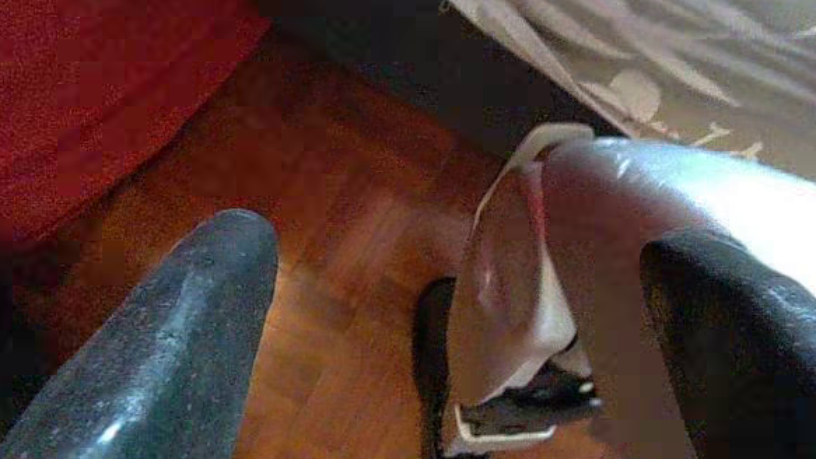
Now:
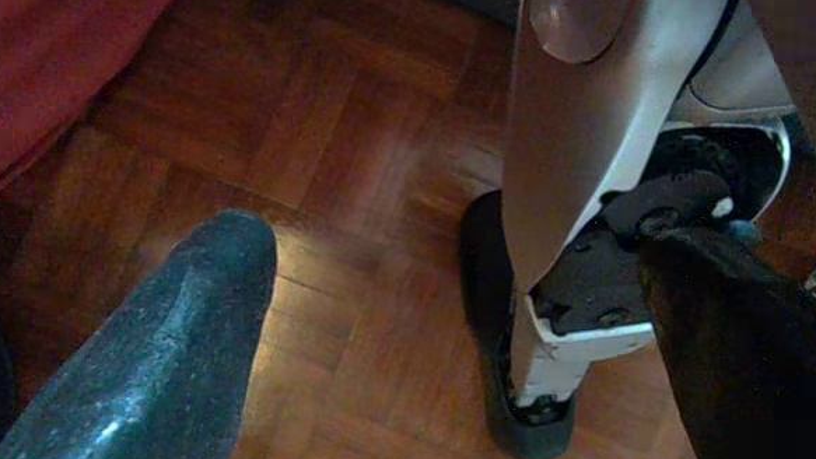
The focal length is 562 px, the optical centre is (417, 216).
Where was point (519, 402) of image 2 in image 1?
[445, 454]
